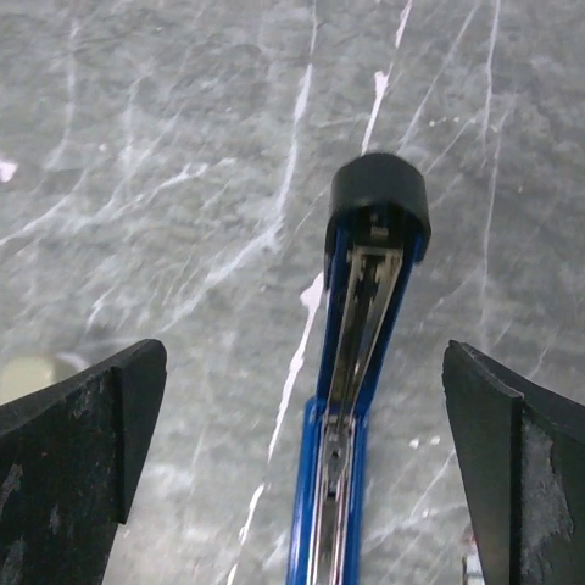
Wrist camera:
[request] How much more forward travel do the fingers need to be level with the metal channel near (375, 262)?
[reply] Along the gripper's pointing direction, the metal channel near (375, 262) lies ahead of the fingertips by 0.017 meters.
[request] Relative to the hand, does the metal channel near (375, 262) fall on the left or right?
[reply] To reach the metal channel near (375, 262), the hand has to go right.
